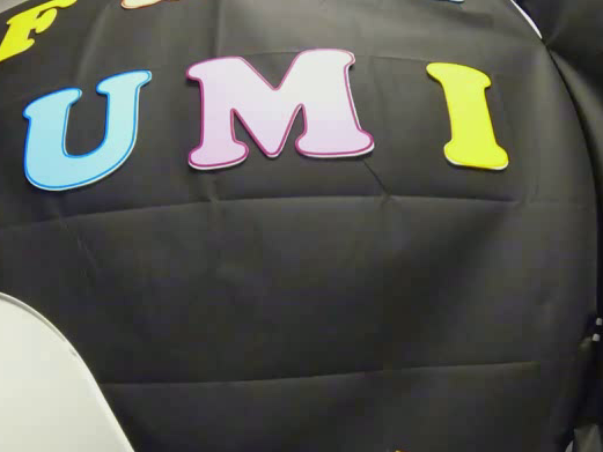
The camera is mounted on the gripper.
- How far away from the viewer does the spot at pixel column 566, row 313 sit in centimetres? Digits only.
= 73.0
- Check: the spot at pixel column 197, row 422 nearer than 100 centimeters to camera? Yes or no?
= yes
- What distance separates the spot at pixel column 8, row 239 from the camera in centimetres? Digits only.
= 68.1
